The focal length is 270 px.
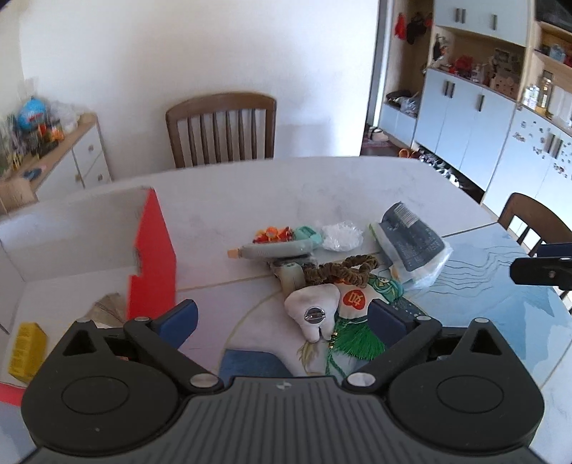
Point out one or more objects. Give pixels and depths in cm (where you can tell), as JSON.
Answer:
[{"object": "brown scrunchie", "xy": [343, 268]}, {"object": "grey tube", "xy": [275, 250], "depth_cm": 29.9}, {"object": "clear bag", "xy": [411, 243]}, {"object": "green tassel", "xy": [354, 302], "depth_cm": 25.1}, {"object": "white tooth-shaped plush", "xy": [315, 316], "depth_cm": 24.4}, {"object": "brown packet", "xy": [107, 307], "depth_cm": 22.9}]

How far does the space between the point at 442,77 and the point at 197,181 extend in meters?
2.433

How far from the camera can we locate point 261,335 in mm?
259

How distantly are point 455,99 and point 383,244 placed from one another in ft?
7.422

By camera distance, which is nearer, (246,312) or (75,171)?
(246,312)

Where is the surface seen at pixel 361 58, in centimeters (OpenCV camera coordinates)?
(37.9, -86.7, 103.8)

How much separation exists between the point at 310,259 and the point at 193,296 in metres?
0.141

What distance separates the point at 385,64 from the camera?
7.719 ft

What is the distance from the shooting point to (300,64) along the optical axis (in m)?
1.005

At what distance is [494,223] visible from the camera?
0.422 m

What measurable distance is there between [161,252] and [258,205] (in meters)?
0.201

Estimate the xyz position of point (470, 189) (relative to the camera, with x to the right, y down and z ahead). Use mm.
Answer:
(1633, -425, 1888)

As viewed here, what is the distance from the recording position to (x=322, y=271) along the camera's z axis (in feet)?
0.844

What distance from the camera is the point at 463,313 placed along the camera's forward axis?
273 mm

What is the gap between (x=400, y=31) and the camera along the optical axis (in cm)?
204.4

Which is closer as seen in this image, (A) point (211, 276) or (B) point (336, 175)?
(A) point (211, 276)

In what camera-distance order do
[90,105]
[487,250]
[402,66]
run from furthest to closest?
[402,66] > [90,105] > [487,250]

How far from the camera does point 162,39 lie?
29.75 inches
